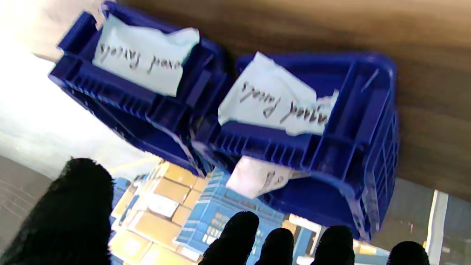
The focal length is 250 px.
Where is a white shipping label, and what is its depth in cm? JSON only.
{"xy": [143, 55], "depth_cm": 34.5}
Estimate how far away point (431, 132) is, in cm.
33.0
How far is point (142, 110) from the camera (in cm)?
31.4
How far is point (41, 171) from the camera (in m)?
0.690
